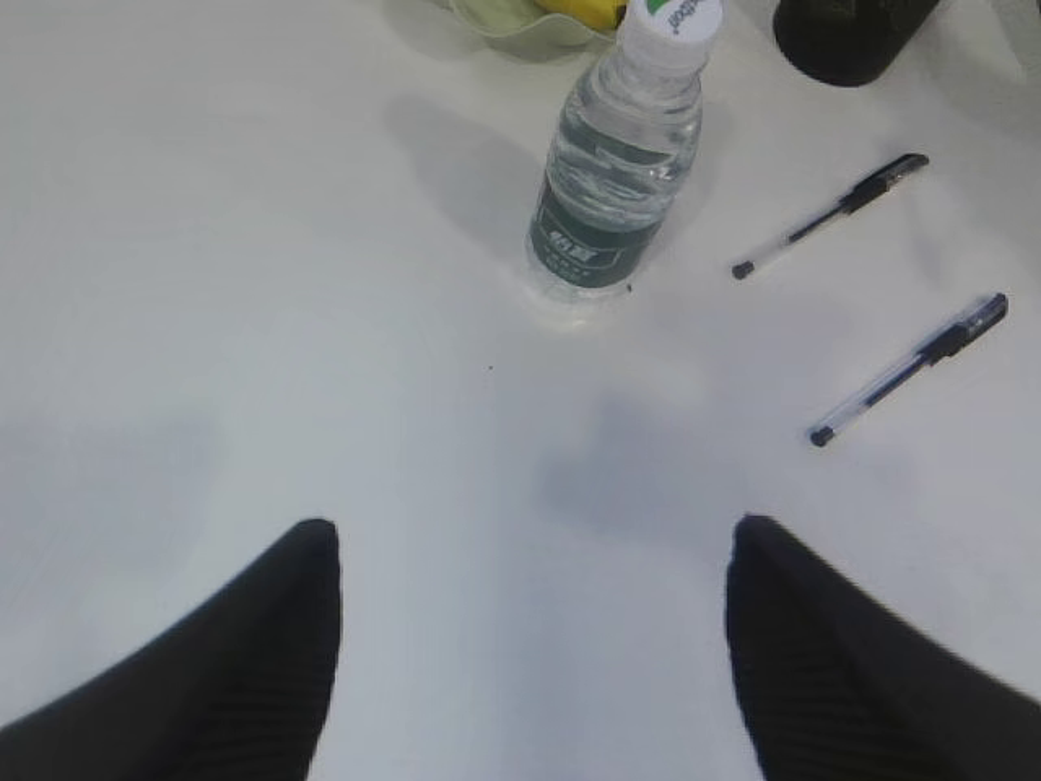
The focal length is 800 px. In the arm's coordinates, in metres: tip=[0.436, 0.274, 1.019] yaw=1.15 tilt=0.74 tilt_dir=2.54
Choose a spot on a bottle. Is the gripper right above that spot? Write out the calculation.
Bottle: pixel (623, 147)
Going straight down, the gripper lands at: (434, 631)
Gap right in the image: about 0.056 m
Gap up in the image: about 0.173 m
Image right, in the arm's axes = (cos(yaw), sin(yaw)) = (cos(1.15), sin(1.15)) = (0.408, 0.913)
Image up, in the arm's axes = (-sin(yaw), cos(yaw)) = (-0.913, 0.408)
Move = gap right * image right + gap up * image up = 0.056 * (0.408, 0.913) + 0.173 * (-0.913, 0.408) = (-0.135, 0.122) m
Target = tip + move = (0.436, 0.274) + (-0.135, 0.122) = (0.301, 0.396) m
Distance to move = sqrt((-0.135)^2 + 0.122^2) = 0.182 m
Lined up (within 0.02 m)? 0.182 >= 0.02, so no
